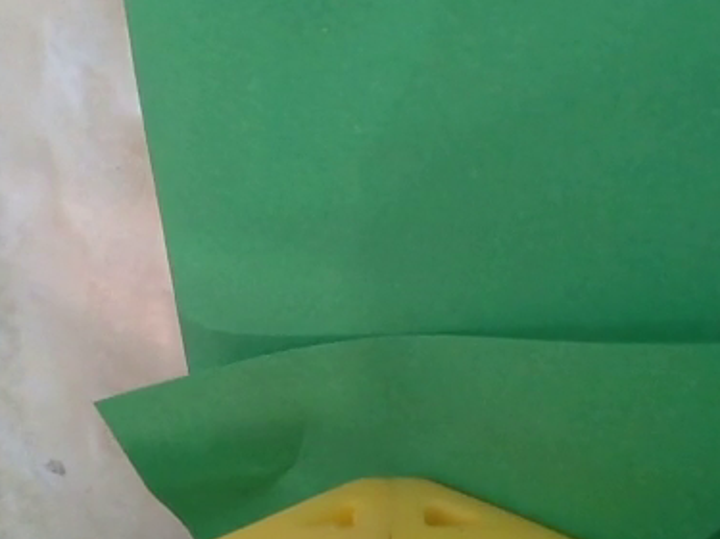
**which one closer to camera, the spot at (277,371) or the spot at (676,137)?**
spot at (676,137)

**Who is nearer to the camera, the spot at (191,144) or the spot at (611,33)?**
spot at (611,33)

**Find the distance between the spot at (143,497) and the camera. Measure in m.**
0.133

**how far away is the spot at (173,156) from the spot at (231,16)
Measure in m.**
0.023

**The spot at (173,156) is less than 0.076 m from camera, true? Write 1 for yes and 0 for no.**
0

**depth of the spot at (231,16)
Measure in m.**
0.093

**Estimate how far the spot at (676,137) lies from the spot at (611,33) in the physical scene. Measure in m.**
0.011

